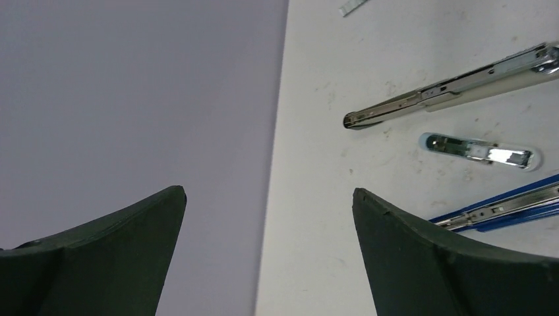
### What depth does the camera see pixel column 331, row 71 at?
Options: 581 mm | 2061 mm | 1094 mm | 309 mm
581 mm

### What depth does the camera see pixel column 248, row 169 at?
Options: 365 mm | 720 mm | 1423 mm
720 mm

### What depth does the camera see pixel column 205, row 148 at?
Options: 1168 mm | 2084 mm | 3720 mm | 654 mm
654 mm

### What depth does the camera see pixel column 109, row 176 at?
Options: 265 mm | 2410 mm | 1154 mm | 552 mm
552 mm

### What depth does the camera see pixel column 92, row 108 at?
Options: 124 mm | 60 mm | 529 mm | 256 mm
529 mm

